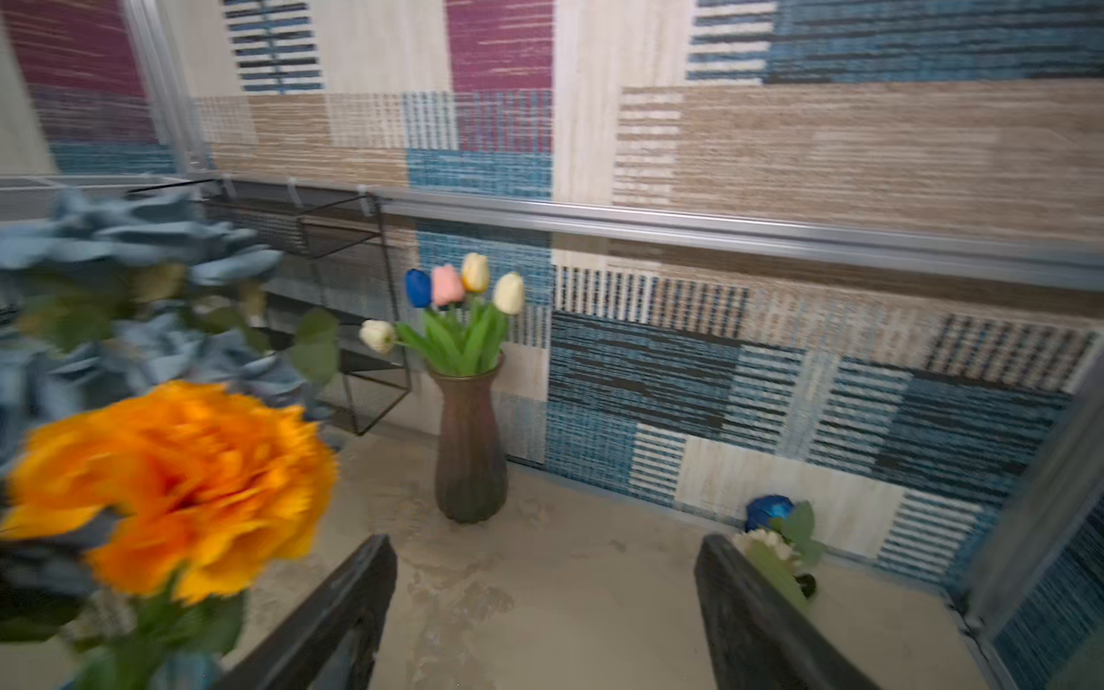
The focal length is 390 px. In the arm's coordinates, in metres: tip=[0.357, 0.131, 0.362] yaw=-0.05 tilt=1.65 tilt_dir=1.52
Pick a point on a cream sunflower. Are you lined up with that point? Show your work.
Cream sunflower: pixel (766, 541)
Where the gripper would land if it went straight down: below the image
Error right in the image ≈ 0.255 m
Error up in the image ≈ 0.245 m
Image right, in the arm's axes = (cos(yaw), sin(yaw)) = (cos(-0.05), sin(-0.05)) = (0.999, -0.050)
Image up, in the arm's axes = (-sin(yaw), cos(yaw)) = (0.050, 0.999)
Move = error right × image right + error up × image up = 0.255 × (0.999, -0.050) + 0.245 × (0.050, 0.999) = (0.267, 0.232) m
Goal = tip + move = (0.357, 0.131) + (0.267, 0.232) = (0.624, 0.363) m
Length of the move = √(0.267² + 0.232²) = 0.354 m
Lined up (within 0.02 m)? 0.354 ≥ 0.02, so no
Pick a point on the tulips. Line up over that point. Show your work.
Tulips: pixel (467, 291)
Where the gripper would land if it went straight down: below the image
Error right in the image ≈ -0.086 m
Error up in the image ≈ 0.382 m
Image right, in the arm's axes = (cos(yaw), sin(yaw)) = (cos(-0.05), sin(-0.05)) = (0.999, -0.050)
Image up, in the arm's axes = (-sin(yaw), cos(yaw)) = (0.050, 0.999)
Move = error right × image right + error up × image up = -0.086 × (0.999, -0.050) + 0.382 × (0.050, 0.999) = (-0.067, 0.386) m
Goal = tip + move = (0.357, 0.131) + (-0.067, 0.386) = (0.290, 0.517) m
Length of the move = √((-0.067)² + 0.386²) = 0.392 m
Lined up before moving (within 0.02 m)? 0.392 ≥ 0.02, so no
